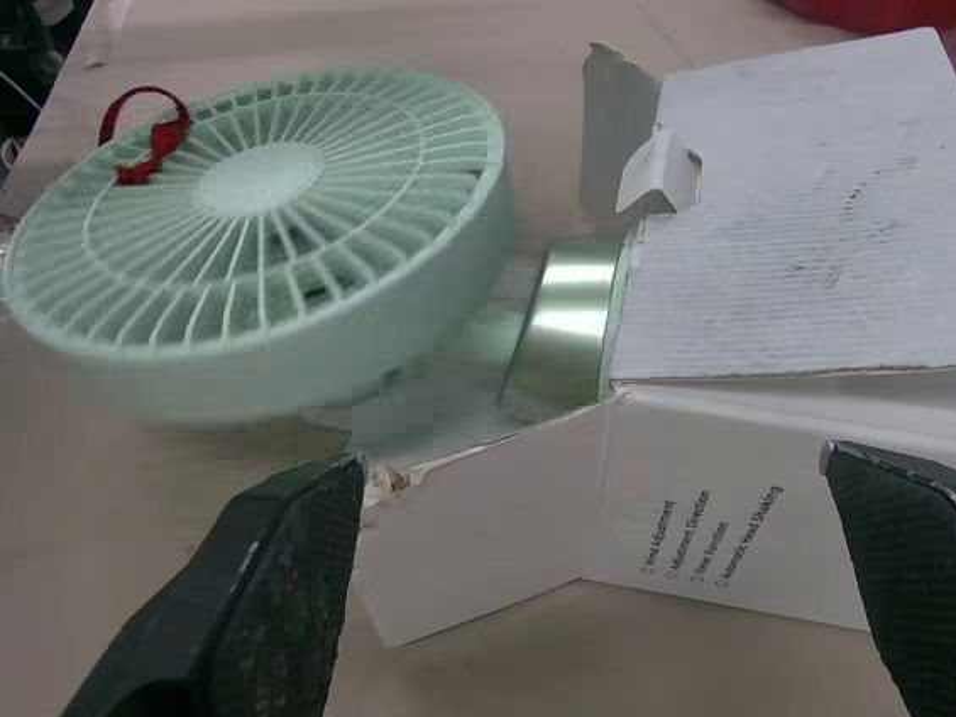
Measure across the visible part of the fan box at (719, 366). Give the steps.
True size ≈ 16.8 cm
Edge pixels: (708, 69), (728, 604)
Size in pixels = √((728 − 708)² + (604 − 69)²) = 535 px
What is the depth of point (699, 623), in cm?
18.9
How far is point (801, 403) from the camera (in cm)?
12.3
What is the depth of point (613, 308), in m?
0.152
